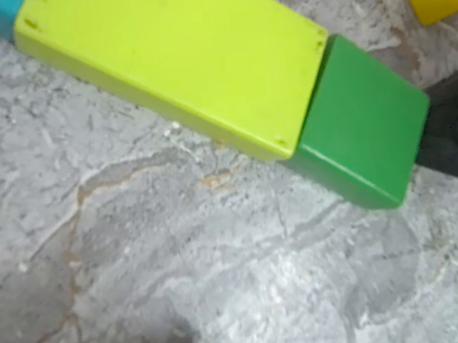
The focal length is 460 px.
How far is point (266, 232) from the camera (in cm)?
10.8
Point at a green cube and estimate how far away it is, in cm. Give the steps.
Location: (358, 145)
Edge pixels: (340, 194), (385, 66)
Size in the image = √((385 − 340)² + (194 − 66)²) = 136 px
Actual size ≈ 3.0 cm
Distance = focal length × actual size / size in the image = 460 × 3.0 / 136 = 10.1 cm
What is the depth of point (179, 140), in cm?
10.3
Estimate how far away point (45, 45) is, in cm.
8.3
